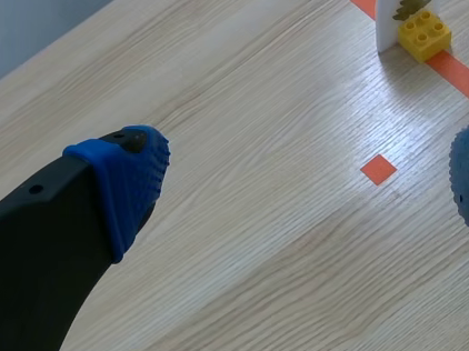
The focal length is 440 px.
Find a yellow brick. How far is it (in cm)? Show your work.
Position in the image: (425, 34)
Opposite edges: (409, 18), (438, 52)
Size in pixels = sqrt((438 - 409)**2 + (52 - 18)**2) = 45 px
Real size ~ 3.8 cm
Distance from the camera = focal length * real size / size in pixels = 440 * 3.8 / 45 = 37.2 cm
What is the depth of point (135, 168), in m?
0.10
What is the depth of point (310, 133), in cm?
37.6
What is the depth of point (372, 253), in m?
0.31
